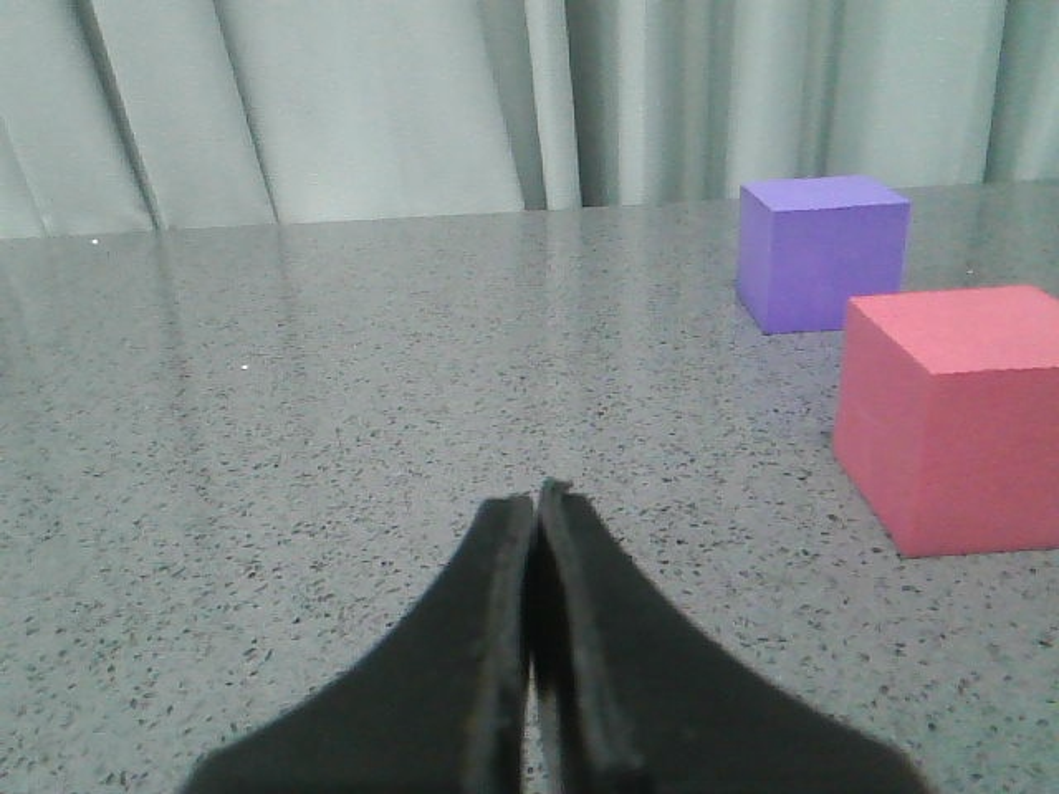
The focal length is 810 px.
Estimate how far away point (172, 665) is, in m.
0.214
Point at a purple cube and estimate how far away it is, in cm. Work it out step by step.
Location: (821, 240)
Edge pixels: (740, 258), (904, 249)
Size in the image = √((904 − 740)² + (258 − 249)²) = 164 px
Physical size ≈ 7.7 cm
Distance from the camera = focal length × physical size ÷ size in the image = 810 × 7.7 ÷ 164 = 38.0 cm
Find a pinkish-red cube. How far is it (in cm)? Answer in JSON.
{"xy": [947, 422], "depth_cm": 21.6}
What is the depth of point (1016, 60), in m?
0.604
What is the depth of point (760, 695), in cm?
6.8
